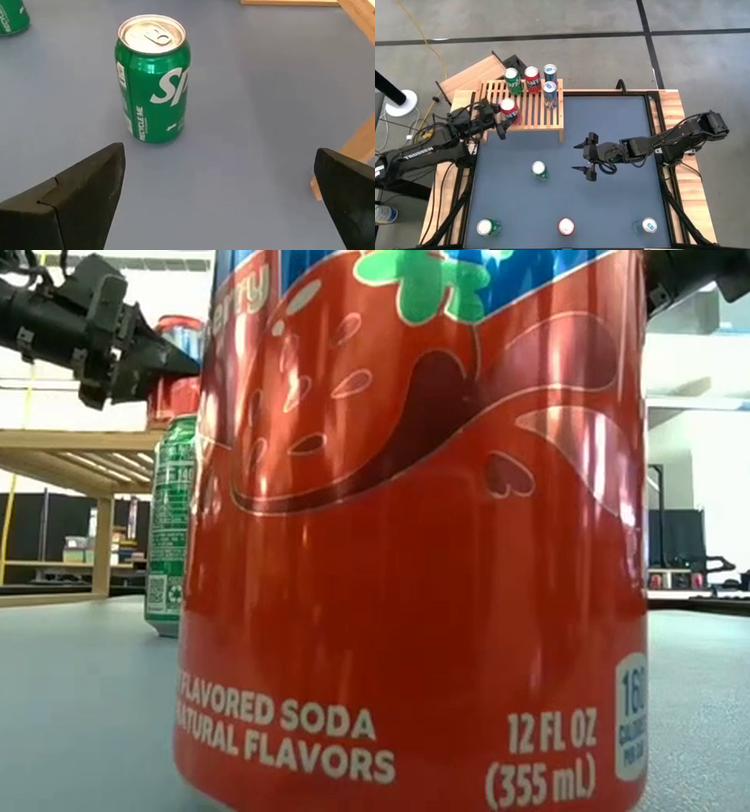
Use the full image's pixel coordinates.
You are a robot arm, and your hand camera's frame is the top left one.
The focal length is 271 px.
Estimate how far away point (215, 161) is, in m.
0.291
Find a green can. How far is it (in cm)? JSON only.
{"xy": [150, 79], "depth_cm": 21.9}
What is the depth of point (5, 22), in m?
0.372
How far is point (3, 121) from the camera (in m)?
0.299
